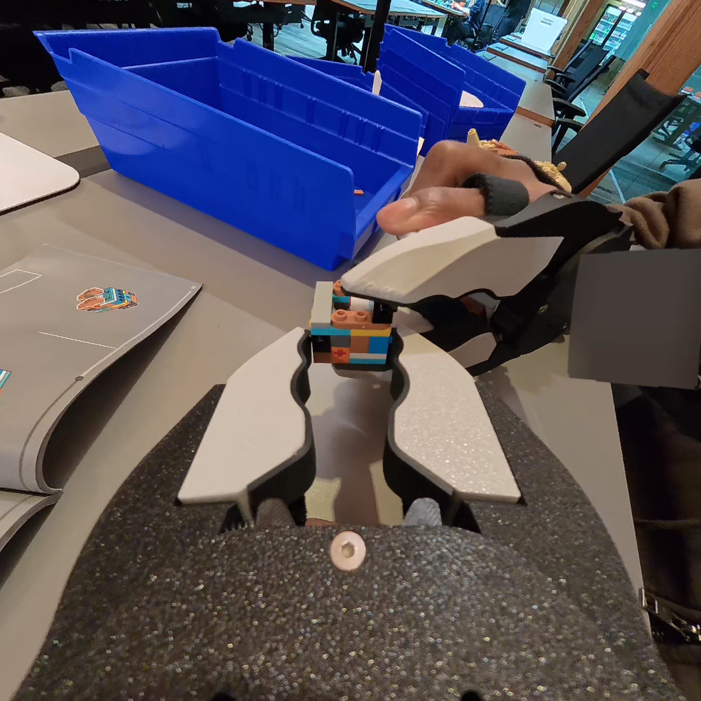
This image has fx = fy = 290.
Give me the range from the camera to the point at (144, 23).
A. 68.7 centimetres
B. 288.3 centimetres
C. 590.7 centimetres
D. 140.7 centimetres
D. 140.7 centimetres
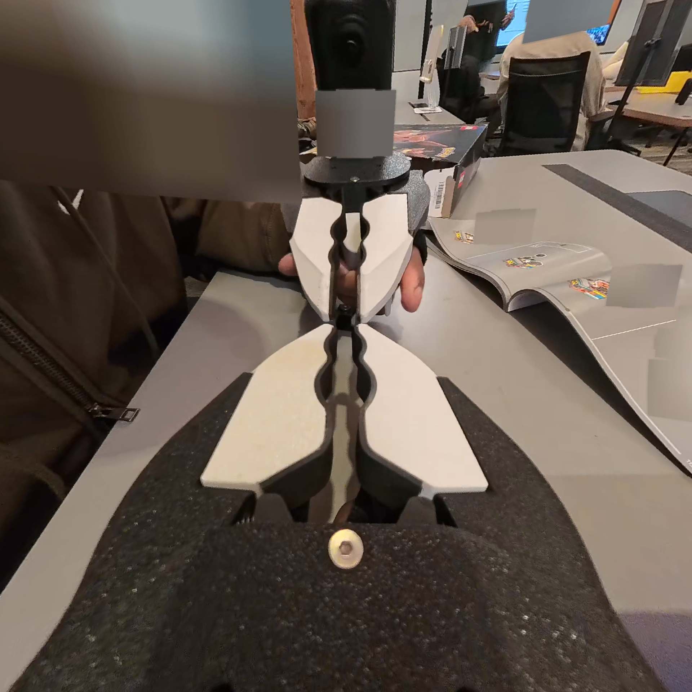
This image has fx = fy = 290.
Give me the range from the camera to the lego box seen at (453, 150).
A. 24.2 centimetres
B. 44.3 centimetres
B. 44.3 centimetres
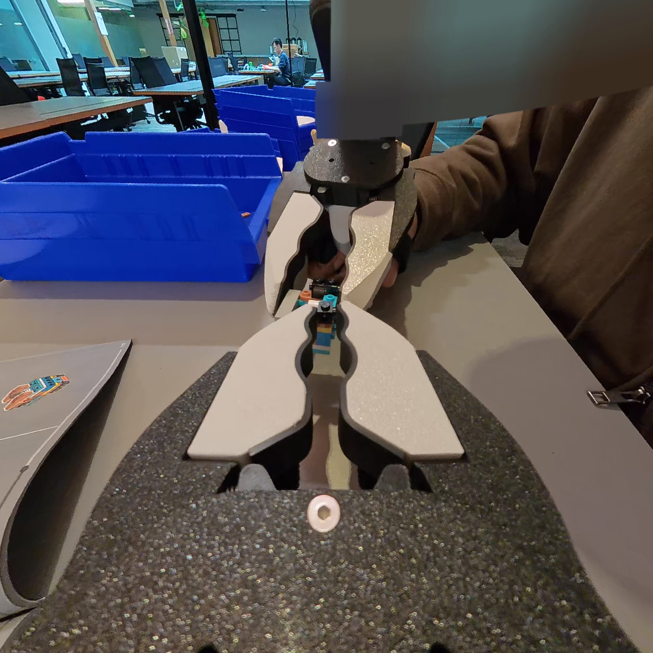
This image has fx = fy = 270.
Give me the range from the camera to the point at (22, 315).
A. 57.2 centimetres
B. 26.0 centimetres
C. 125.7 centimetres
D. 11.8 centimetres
B. 26.0 centimetres
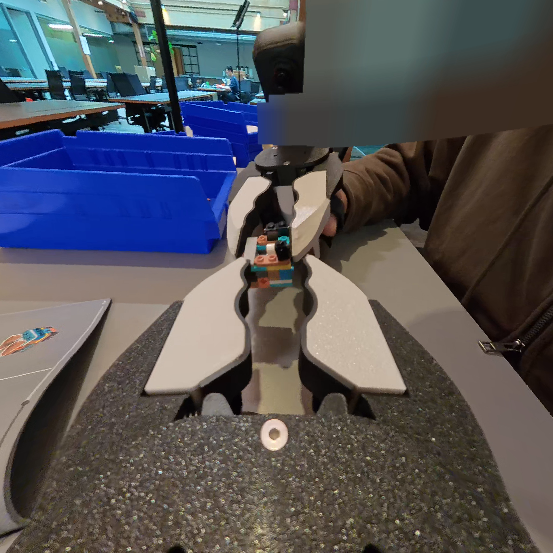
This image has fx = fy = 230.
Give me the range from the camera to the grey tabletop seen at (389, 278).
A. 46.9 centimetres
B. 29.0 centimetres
B. 29.0 centimetres
